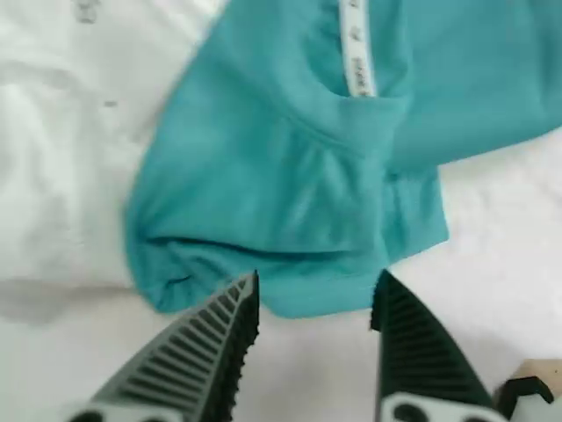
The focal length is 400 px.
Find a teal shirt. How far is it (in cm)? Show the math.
Pixel: (290, 176)
Endpoints: (343, 45), (343, 310)
Size in pixels = 310 - 45 = 265 px
Actual size ~ 12.5 cm
Depth = focal length * actual size / size in pixels = 400 * 12.5 / 265 = 18.9 cm
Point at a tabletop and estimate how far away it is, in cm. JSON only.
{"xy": [492, 255], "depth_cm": 18.0}
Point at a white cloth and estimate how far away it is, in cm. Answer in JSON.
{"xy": [53, 132], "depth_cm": 18.1}
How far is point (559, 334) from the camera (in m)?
0.178
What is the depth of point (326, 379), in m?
0.216
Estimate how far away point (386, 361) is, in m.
0.091
